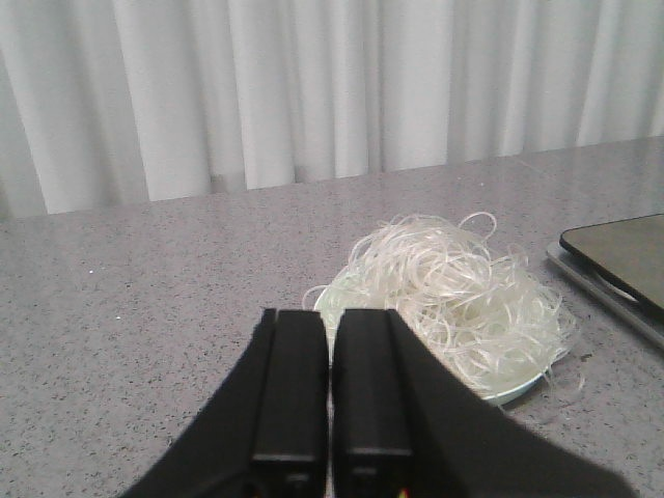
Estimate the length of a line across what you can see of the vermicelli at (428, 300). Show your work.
Real span ≈ 19.4 cm
Edges: (336, 276), (573, 339)
Span in the image = sqrt((573 - 336)^2 + (339 - 276)^2) = 245 px
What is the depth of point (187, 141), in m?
0.694
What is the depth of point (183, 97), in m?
0.673
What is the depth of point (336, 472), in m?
0.080
